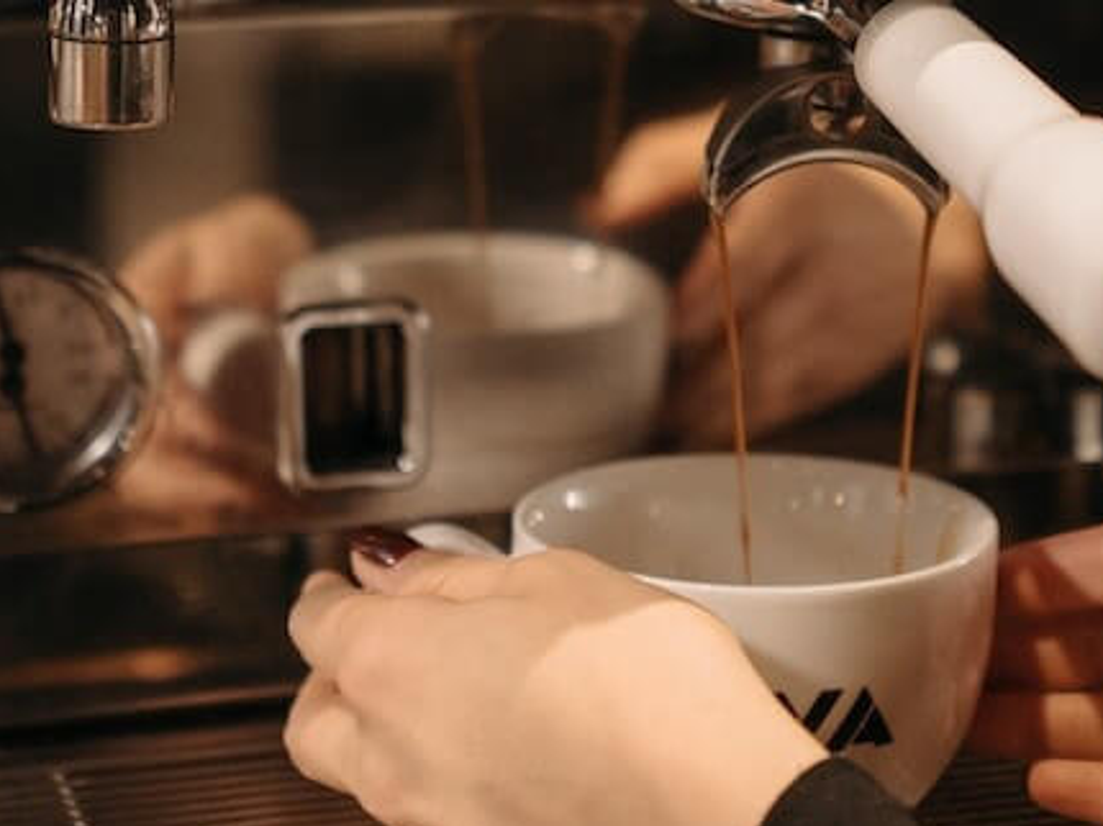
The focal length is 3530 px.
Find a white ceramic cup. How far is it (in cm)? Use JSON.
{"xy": [804, 588], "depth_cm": 71.5}
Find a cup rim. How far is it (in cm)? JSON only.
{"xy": [788, 591], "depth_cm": 71.4}
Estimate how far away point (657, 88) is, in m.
0.849
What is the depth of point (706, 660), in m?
0.681
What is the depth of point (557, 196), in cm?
85.4
